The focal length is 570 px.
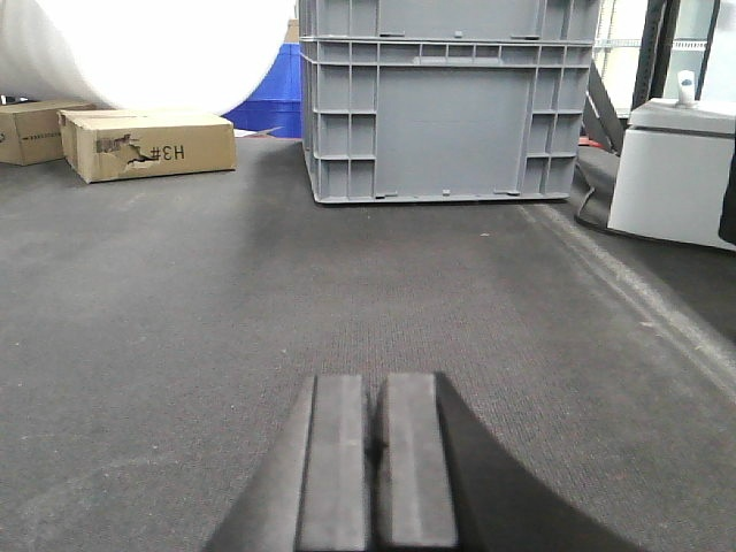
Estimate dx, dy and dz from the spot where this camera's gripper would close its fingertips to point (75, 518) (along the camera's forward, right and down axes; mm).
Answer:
(169, -148, 102)

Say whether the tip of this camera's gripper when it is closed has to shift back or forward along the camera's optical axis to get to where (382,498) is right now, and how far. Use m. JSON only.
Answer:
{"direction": "back", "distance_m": 0.042}

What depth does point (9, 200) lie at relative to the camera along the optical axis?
816 mm

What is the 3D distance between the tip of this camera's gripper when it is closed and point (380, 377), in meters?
0.30

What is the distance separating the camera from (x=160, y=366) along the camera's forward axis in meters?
0.42

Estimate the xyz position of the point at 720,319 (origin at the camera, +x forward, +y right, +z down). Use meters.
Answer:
(0.511, 0.315, 0.055)

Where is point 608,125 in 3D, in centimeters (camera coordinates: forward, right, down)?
(136.7, 57.7, -31.5)

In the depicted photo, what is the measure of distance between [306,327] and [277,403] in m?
0.11

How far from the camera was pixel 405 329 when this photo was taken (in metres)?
0.48

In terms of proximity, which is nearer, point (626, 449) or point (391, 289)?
point (626, 449)

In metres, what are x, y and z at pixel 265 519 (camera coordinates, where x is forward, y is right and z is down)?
(0.073, -0.013, 0.034)

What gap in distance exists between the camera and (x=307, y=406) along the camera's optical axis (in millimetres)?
101

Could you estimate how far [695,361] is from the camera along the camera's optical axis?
0.44 meters

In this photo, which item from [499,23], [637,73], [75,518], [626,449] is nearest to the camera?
[75,518]

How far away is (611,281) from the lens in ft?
1.92

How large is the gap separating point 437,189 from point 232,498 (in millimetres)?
603

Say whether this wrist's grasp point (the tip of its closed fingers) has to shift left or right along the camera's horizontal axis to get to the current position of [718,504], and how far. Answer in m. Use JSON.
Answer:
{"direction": "right", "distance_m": 0.188}

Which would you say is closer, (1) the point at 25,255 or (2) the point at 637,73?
(1) the point at 25,255

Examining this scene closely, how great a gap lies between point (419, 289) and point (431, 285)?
0.66 inches

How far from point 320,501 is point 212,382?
345 millimetres

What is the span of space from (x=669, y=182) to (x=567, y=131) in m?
0.19

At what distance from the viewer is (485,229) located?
2.429 feet

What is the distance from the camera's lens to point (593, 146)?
130.2cm

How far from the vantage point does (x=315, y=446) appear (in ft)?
0.29

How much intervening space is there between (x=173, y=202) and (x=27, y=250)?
0.22 m

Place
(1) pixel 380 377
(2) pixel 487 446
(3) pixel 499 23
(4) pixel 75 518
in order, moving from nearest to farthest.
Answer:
1. (2) pixel 487 446
2. (4) pixel 75 518
3. (1) pixel 380 377
4. (3) pixel 499 23

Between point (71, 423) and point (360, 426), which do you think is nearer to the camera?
point (360, 426)
